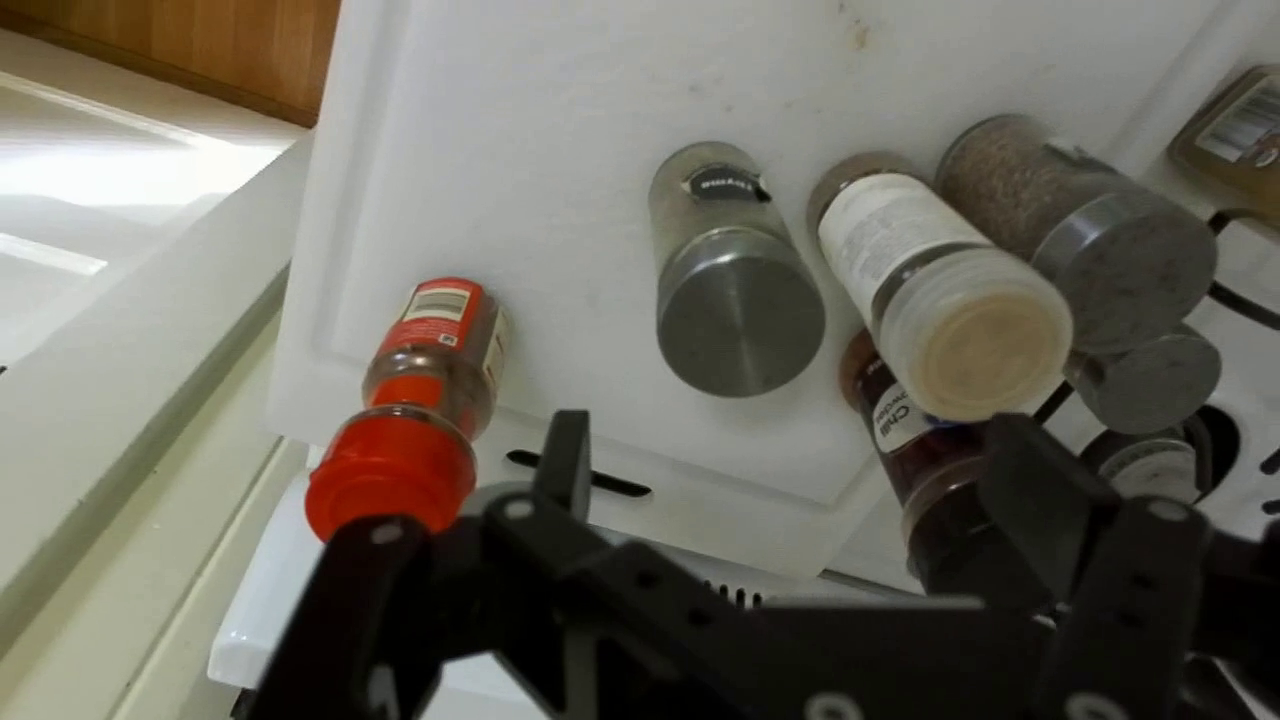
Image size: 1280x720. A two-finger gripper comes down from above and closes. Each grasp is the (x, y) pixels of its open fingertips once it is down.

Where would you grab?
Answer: [[632, 335], [811, 193]]

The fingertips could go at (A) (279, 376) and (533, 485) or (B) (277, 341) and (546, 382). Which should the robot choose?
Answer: A

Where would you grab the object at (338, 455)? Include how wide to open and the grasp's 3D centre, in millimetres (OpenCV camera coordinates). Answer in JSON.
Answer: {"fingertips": [[295, 437], [516, 425]], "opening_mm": 67, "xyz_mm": [-73, 21, 225]}

